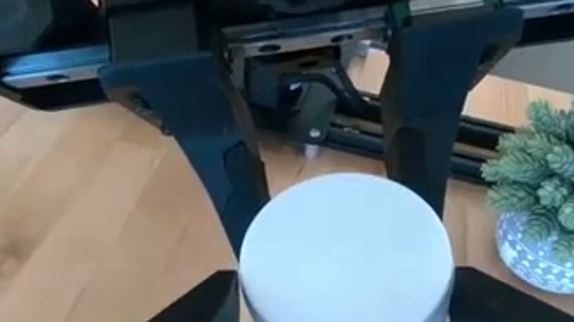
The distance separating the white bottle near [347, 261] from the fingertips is 0.012 metres.
